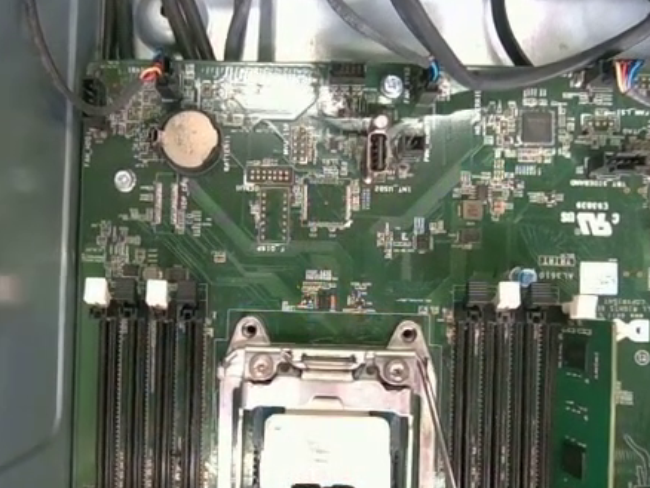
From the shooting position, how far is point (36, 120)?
0.18 metres

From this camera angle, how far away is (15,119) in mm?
167

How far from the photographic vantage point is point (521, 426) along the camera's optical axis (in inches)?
7.99

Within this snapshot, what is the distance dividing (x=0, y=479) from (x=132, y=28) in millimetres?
168

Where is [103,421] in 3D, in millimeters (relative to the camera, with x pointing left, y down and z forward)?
(78, 62, 198)

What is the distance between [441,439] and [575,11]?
16.7cm

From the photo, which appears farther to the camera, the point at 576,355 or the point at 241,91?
the point at 241,91

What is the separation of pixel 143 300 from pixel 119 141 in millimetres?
59

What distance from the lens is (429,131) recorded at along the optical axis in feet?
0.70

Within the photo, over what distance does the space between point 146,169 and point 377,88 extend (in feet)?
0.29

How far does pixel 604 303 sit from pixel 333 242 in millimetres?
98

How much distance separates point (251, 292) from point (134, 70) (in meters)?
0.09

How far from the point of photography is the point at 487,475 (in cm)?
20.1

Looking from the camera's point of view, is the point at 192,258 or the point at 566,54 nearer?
the point at 192,258

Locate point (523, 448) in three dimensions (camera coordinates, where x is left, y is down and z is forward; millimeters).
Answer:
(-68, 71, 202)

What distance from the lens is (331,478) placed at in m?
0.19

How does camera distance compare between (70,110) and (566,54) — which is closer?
(70,110)

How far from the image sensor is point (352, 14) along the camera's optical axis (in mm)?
227

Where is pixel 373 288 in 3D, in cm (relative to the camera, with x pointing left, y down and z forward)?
(-1.7, 1.6, 20.8)

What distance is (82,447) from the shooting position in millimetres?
200

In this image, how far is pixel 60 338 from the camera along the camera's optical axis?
19.7cm
